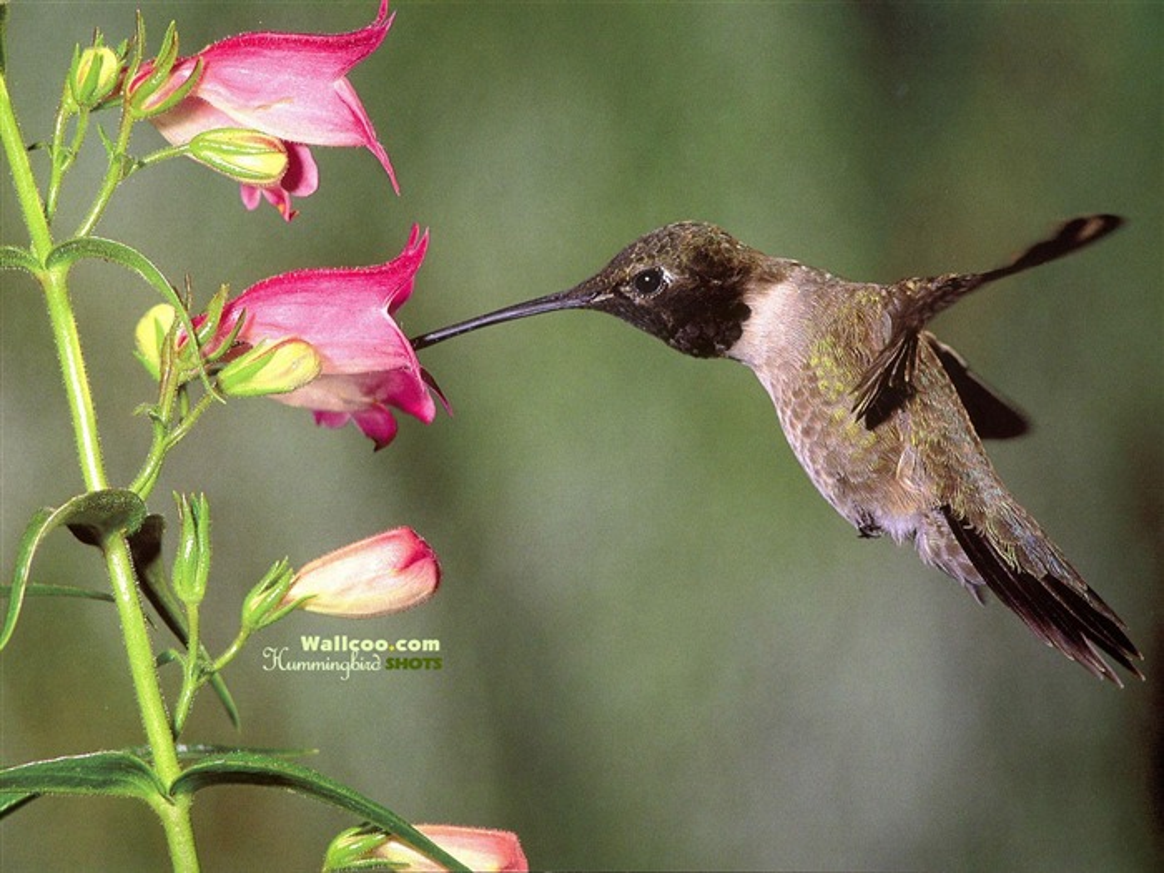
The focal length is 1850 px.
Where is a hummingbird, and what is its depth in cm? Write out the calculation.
Location: (867, 404)
Edges: (637, 240), (1141, 659)
Apparent size = sqrt((1141 - 637)^2 + (659 - 240)^2) = 655 px
True size ≈ 7.5 cm
Depth = focal length * true size / apparent size = 1850 * 7.5 / 655 = 21.2 cm
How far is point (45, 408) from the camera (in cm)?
26.3
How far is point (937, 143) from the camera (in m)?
0.272
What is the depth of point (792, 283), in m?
0.216
